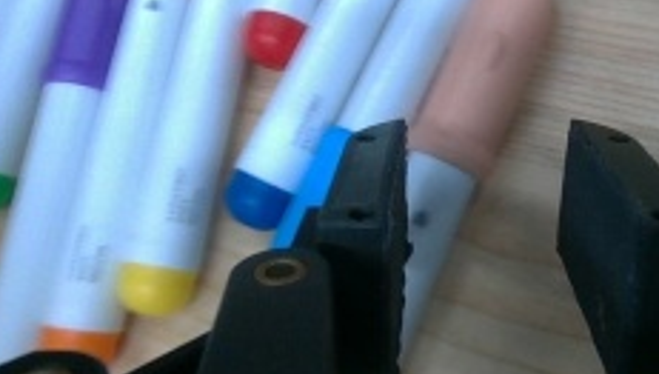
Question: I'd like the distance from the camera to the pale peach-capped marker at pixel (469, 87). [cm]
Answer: 11.4 cm

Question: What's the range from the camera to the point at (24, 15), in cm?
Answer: 16.1 cm

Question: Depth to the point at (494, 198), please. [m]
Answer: 0.123 m

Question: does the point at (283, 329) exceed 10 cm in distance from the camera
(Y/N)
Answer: N

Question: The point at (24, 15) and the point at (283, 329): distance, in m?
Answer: 0.131 m

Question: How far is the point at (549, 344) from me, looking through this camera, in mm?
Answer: 114 mm

